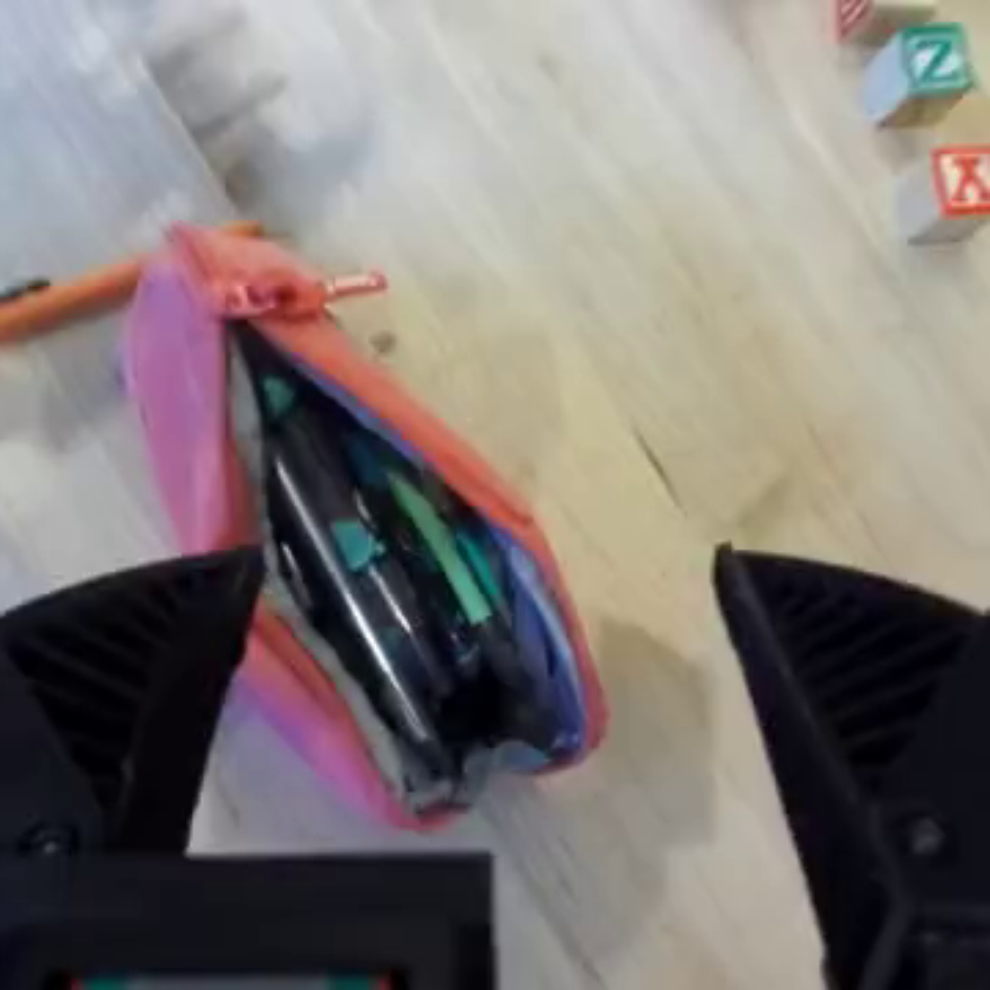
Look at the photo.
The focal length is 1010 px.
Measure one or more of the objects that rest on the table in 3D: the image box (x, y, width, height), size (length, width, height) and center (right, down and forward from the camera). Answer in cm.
pink pencil case: [124, 226, 484, 602], [20.3, 10.2, 9.7], [-4.9, 1.2, 34.3] cm
wooden letter block: [864, 22, 110, 104], [3.4, 3.1, 3.0], [18.1, -17.8, 43.4] cm

